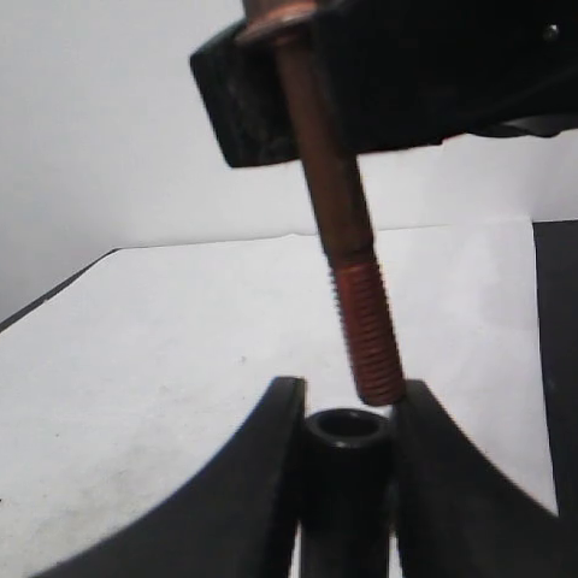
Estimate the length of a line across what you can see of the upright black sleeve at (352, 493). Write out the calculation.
True size: about 1.5 cm
Edges: (303, 492), (388, 494)
Apparent size = sqrt((388 - 303)^2 + (494 - 492)^2) = 85 px
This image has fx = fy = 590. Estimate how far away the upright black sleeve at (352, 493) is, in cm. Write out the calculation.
Depth = focal length * true size / apparent size = 590 * 1.5 / 85 = 10.4 cm
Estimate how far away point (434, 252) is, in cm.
69.1
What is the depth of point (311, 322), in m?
0.58
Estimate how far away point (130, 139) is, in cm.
82.1
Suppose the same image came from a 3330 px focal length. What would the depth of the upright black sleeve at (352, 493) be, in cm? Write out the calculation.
Depth = focal length * true size / apparent size = 3330 * 1.5 / 85 = 58.8 cm
